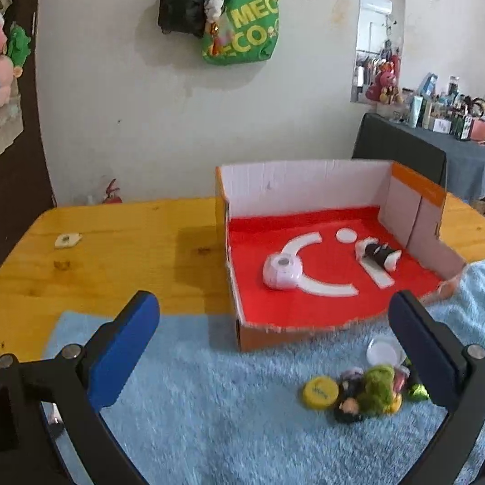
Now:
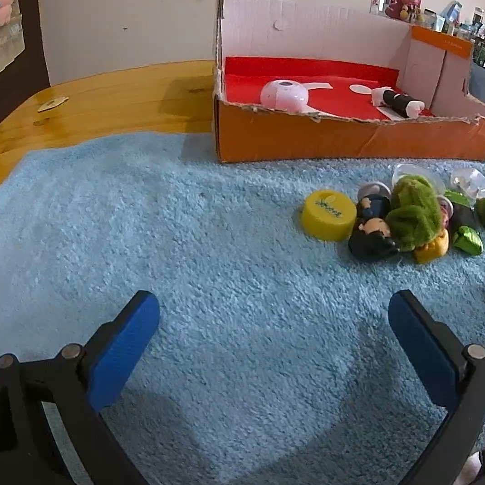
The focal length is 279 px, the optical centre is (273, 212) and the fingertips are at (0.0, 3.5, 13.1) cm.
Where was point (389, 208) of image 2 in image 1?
[360, 389]
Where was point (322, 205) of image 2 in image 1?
[316, 390]
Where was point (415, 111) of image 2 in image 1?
[392, 264]
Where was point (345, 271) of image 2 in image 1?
[331, 429]
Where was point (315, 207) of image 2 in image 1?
[311, 392]
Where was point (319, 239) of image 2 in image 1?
[314, 409]
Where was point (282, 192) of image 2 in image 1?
[288, 377]
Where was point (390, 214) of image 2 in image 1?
[359, 396]
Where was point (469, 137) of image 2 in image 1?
[437, 292]
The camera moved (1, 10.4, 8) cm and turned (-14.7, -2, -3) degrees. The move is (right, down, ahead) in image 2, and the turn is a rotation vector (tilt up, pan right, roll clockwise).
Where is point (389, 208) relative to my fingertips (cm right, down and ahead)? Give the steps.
Same point in image 1: (360, 389)
Lens distortion: too large to triangulate
Estimated depth: about 14.8 cm
Right of the camera: about 6.6 cm
Down from the camera: about -0.2 cm
From the fingertips = (right, down, depth) - fingertips = (6.6, -0.2, 14.8) - (0.0, 3.5, 13.1) = (6.6, -3.7, 1.7) cm
Would closing now pinch that exact spot? no
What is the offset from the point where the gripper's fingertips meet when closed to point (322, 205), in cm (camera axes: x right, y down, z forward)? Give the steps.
Same point in image 1: (316, 390)
Lens distortion: too large to triangulate
Estimated depth: about 15.5 cm
Right of the camera = (x - centre x) * depth / focal length = (322 - 273) * 15.5 / 279 = 2.7 cm
Down from the camera = (y - centre y) * depth / focal length = (205 - 212) * 15.5 / 279 = -0.4 cm
From the fingertips = (right, down, depth) - fingertips = (2.7, -0.4, 15.5) - (0.0, 3.5, 13.1) = (2.7, -3.9, 2.4) cm
Would closing now pinch that exact spot? no
